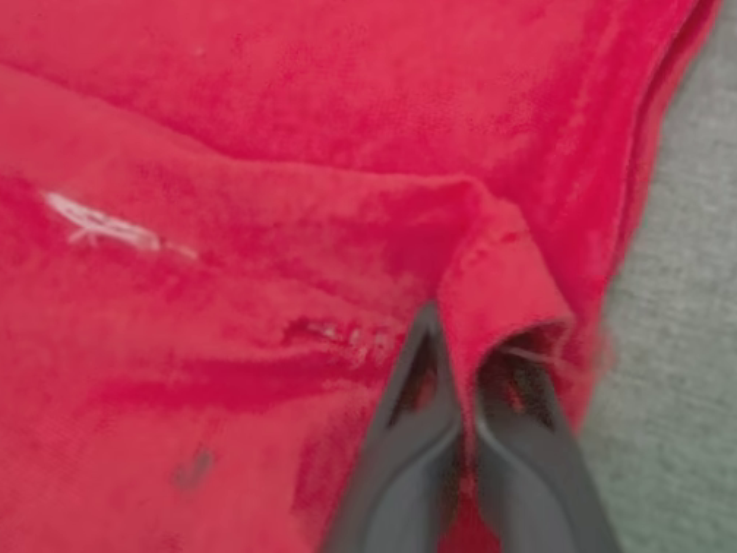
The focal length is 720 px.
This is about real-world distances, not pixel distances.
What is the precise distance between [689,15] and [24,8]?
113 mm

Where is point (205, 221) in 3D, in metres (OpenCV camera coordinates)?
(-0.024, -0.008, 0.110)

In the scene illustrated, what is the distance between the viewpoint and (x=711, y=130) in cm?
10.3

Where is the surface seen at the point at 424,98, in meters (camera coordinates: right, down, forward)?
(0.009, -0.028, 0.111)

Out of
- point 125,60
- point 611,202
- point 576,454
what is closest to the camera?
point 576,454

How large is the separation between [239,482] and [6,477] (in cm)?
3.5

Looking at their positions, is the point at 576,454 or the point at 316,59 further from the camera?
the point at 316,59

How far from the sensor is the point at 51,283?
0.375ft

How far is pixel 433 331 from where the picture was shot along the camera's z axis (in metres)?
0.093

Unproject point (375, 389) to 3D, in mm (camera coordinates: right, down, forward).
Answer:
(1, 15, 99)

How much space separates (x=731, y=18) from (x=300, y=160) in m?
0.072

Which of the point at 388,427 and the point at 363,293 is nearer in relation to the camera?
the point at 388,427

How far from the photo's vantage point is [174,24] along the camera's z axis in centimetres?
12.5

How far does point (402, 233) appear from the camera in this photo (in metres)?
0.102

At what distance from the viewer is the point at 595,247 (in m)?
0.099

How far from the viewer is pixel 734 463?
9.0 centimetres

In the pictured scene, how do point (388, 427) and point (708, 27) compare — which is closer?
point (388, 427)

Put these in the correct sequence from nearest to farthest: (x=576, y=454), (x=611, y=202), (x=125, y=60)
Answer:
(x=576, y=454) → (x=611, y=202) → (x=125, y=60)

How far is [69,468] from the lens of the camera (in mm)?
106

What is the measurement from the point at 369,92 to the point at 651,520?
75 mm

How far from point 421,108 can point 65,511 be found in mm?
78

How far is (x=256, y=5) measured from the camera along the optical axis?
123mm

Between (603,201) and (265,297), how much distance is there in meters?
0.051
